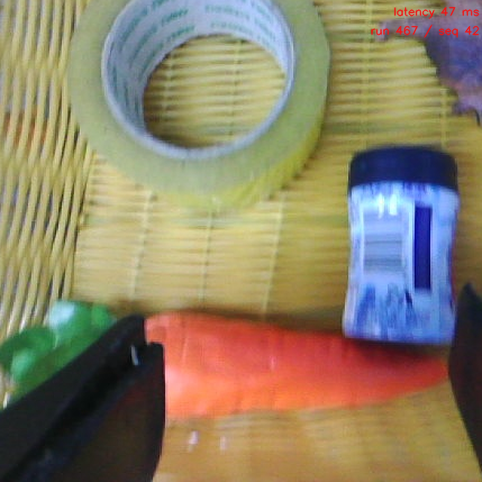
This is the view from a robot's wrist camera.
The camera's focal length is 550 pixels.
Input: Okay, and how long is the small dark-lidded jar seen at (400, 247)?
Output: 3.1 inches
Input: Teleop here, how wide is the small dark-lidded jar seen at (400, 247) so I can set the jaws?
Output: 1.7 inches
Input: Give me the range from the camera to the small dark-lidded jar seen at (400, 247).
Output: 8.8 inches
